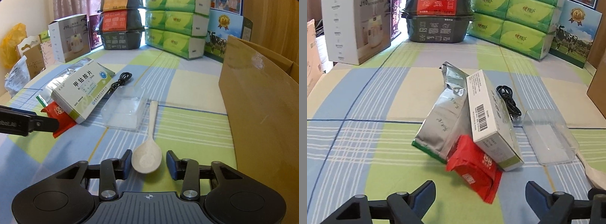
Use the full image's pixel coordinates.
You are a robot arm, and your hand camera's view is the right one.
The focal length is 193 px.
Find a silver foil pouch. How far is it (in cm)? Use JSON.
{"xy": [444, 120], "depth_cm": 20.3}
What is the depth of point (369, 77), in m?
0.328
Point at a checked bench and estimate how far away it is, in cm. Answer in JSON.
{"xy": [356, 154], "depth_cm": 20.6}
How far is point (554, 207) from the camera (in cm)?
8.2
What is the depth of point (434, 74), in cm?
36.2
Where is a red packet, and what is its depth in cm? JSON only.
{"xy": [475, 172], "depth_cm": 18.6}
